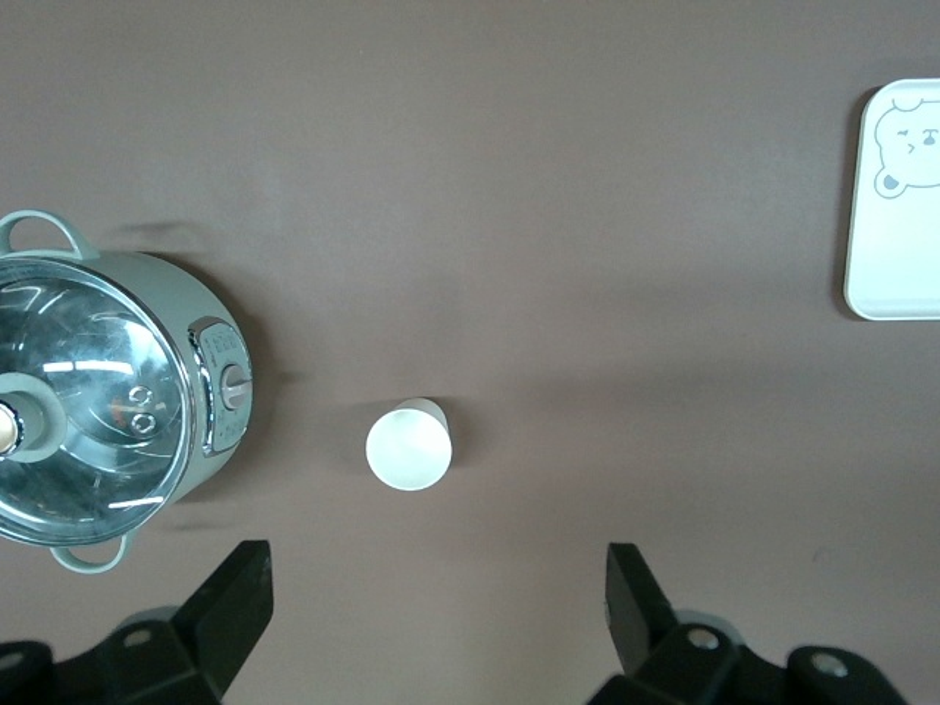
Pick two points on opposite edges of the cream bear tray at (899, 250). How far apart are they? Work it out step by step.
Physical span: about 22.1 cm
Opposite edges: (891, 82), (891, 320)
Span in pixels = 320 - 82 = 238 px
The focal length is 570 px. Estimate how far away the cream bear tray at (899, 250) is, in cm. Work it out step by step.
Depth = focal length * physical span / span in pixels = 570 * 22.1 / 238 = 52.9 cm
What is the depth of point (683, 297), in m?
0.566
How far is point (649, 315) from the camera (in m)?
0.569
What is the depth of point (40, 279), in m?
0.458
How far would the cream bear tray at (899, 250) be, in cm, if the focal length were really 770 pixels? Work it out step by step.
Depth = focal length * physical span / span in pixels = 770 * 22.1 / 238 = 71.5 cm
